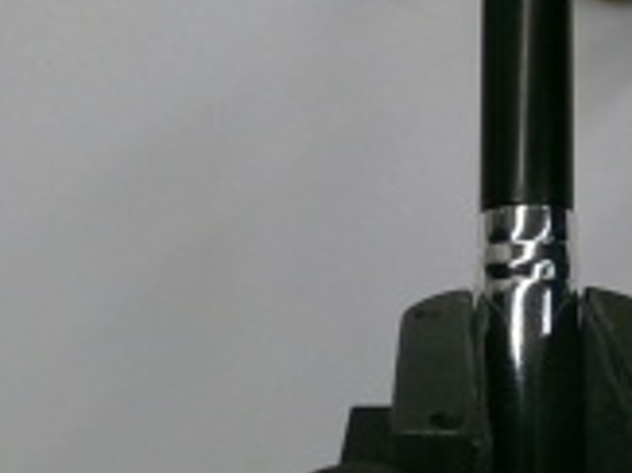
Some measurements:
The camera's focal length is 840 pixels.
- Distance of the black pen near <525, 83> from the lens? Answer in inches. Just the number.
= 3.5
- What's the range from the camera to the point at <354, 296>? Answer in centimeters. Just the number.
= 23.0
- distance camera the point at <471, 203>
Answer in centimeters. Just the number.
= 23.5
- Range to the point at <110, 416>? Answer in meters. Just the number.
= 0.230
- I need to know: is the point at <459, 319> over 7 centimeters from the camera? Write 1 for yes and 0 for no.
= 1
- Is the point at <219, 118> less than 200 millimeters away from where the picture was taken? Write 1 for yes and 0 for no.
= 0
